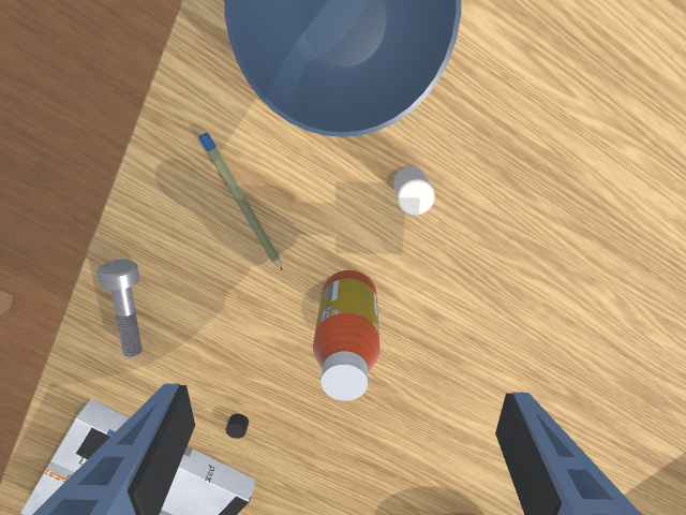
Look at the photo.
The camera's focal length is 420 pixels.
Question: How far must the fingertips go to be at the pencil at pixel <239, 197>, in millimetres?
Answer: 237 millimetres.

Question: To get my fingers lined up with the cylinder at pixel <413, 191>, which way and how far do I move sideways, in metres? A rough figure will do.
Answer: Right by 0.04 metres.

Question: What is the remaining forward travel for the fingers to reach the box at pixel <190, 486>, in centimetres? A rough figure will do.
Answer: 19 centimetres.

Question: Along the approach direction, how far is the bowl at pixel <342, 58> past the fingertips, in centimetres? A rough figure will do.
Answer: 23 centimetres.

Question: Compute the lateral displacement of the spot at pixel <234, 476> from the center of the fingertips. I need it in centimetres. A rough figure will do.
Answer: Left by 13 centimetres.

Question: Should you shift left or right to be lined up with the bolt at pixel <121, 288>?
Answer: Left.

